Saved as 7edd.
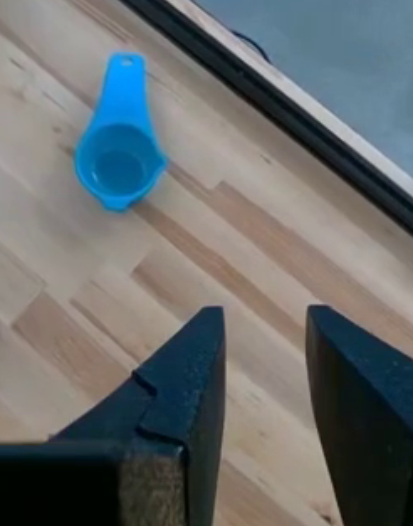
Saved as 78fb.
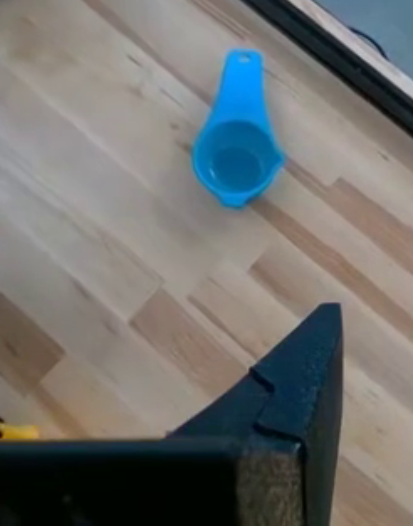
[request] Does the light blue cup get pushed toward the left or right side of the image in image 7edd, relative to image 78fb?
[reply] left
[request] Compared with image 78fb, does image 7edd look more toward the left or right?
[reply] right
